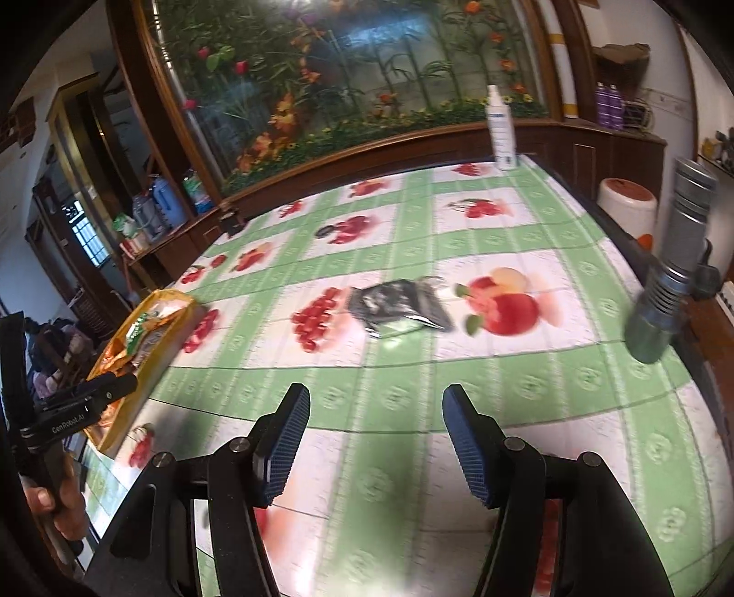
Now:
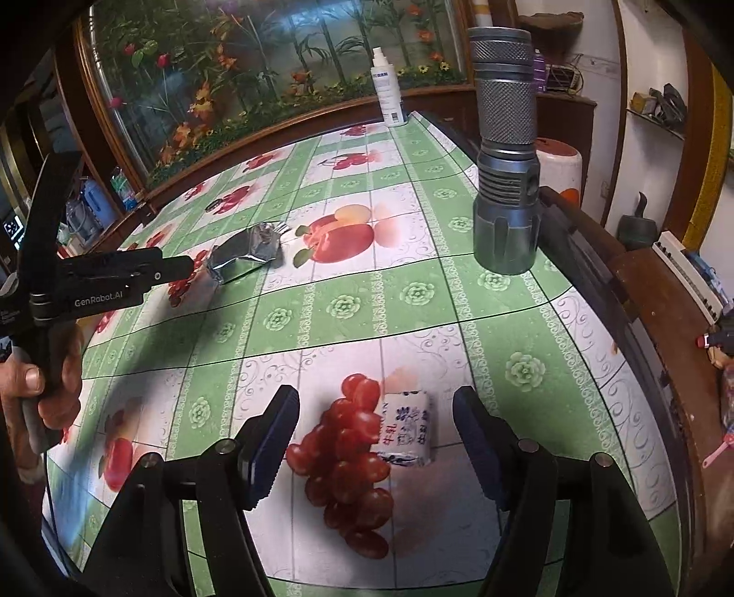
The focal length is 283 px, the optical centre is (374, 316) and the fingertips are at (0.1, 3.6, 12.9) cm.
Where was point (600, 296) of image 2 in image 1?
[709, 387]
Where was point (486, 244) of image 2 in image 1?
[638, 338]
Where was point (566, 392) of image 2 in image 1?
[681, 464]
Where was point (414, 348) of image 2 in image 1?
[590, 430]
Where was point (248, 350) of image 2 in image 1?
[434, 424]
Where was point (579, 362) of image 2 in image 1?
[691, 441]
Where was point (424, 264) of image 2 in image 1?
[590, 350]
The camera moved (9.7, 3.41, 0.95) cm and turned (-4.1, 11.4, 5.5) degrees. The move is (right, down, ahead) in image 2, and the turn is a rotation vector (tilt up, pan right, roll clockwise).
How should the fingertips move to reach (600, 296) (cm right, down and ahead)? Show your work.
Same point in image 1: (709, 387)
Lens distortion: too large to triangulate
Depth by eye ≈ 12.7 cm
Right of the camera ≈ 13.3 cm
Down from the camera ≈ -1.2 cm
From the fingertips = (right, down, depth) − fingertips = (13.3, -1.2, 12.7) − (0.1, 3.6, 12.9) = (13.2, -4.8, -0.2) cm
Between the fingers? no
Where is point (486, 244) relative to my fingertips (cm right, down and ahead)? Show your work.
Same point in image 1: (638, 338)
Lens distortion: too large to triangulate
Depth by eye ≈ 16.4 cm
Right of the camera ≈ 7.1 cm
Down from the camera ≈ -4.5 cm
From the fingertips = (right, down, depth) − fingertips = (7.1, -4.5, 16.4) − (0.1, 3.6, 12.9) = (7.0, -8.1, 3.5) cm
Between the fingers? no
